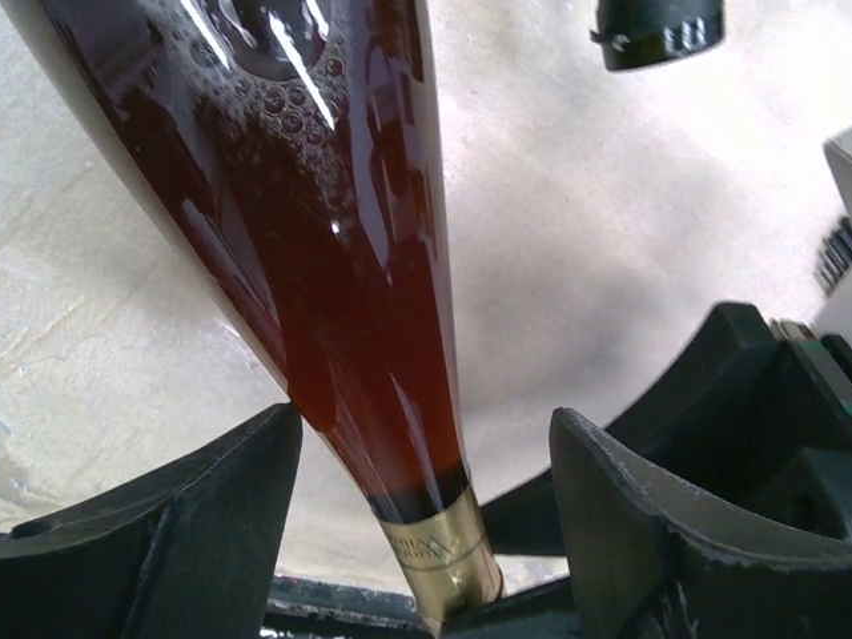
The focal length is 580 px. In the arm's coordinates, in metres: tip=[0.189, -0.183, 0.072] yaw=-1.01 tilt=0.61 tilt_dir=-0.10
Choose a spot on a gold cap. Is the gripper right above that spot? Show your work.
Gold cap: pixel (443, 553)
Where the gripper would land: (425, 417)
Offset right in the picture: about 0.003 m
Offset up in the picture: about -0.041 m
Picture right, in the arm's axes = (cos(yaw), sin(yaw)) = (cos(-1.01), sin(-1.01)) = (0.532, -0.847)
Picture up, in the arm's axes = (-sin(yaw), cos(yaw)) = (0.847, 0.532)
Move = offset right * picture right + offset up * picture up = 0.003 * (0.532, -0.847) + (-0.041) * (0.847, 0.532) = (-0.033, -0.024) m
Target = tip + move = (0.189, -0.183) + (-0.033, -0.024) = (0.156, -0.207) m
Length of the move = sqrt((-0.033)^2 + (-0.024)^2) = 0.041 m
Lined up (within 0.02 m)? 0.041 >= 0.02, so no
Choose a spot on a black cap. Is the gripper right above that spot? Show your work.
Black cap: pixel (655, 32)
Where the gripper would land: (425, 417)
Offset right in the picture: about 0.057 m
Offset up in the picture: about 0.092 m
Picture right, in the arm's axes = (cos(yaw), sin(yaw)) = (cos(-1.01), sin(-1.01)) = (0.532, -0.847)
Picture up, in the arm's axes = (-sin(yaw), cos(yaw)) = (0.847, 0.532)
Move = offset right * picture right + offset up * picture up = 0.057 * (0.532, -0.847) + 0.092 * (0.847, 0.532) = (0.108, 0.001) m
Target = tip + move = (0.189, -0.183) + (0.108, 0.001) = (0.297, -0.182) m
Length of the move = sqrt(0.108^2 + 0.001^2) = 0.108 m
Lined up (within 0.02 m)? 0.108 >= 0.02, so no
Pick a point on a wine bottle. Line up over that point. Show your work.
Wine bottle: pixel (256, 103)
Where the gripper would land: (425, 417)
Offset right in the picture: about -0.035 m
Offset up in the picture: about 0.076 m
Picture right, in the arm's axes = (cos(yaw), sin(yaw)) = (cos(-1.01), sin(-1.01)) = (0.532, -0.847)
Picture up, in the arm's axes = (-sin(yaw), cos(yaw)) = (0.847, 0.532)
Move = offset right * picture right + offset up * picture up = -0.035 * (0.532, -0.847) + 0.076 * (0.847, 0.532) = (0.046, 0.070) m
Target = tip + move = (0.189, -0.183) + (0.046, 0.070) = (0.235, -0.113) m
Length of the move = sqrt(0.046^2 + 0.070^2) = 0.084 m
Lined up to begin with (within 0.02 m)? 0.084 >= 0.02, so no
